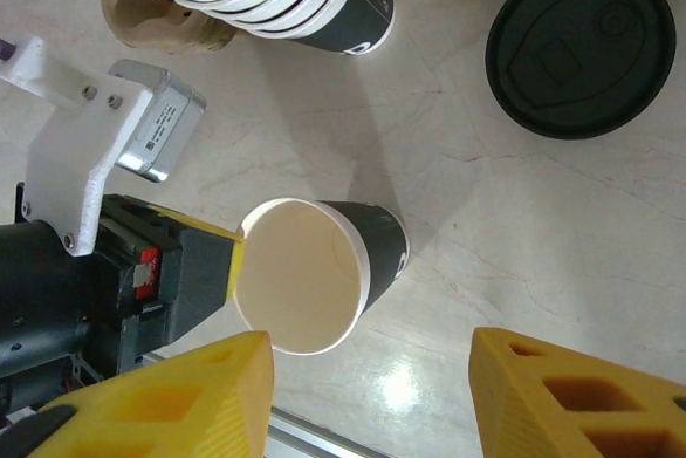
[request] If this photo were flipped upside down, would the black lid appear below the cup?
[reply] Yes.
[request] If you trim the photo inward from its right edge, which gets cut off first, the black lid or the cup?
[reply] The black lid.
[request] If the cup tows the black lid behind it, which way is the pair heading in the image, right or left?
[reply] Left.
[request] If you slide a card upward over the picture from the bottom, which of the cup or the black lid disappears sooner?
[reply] The cup.
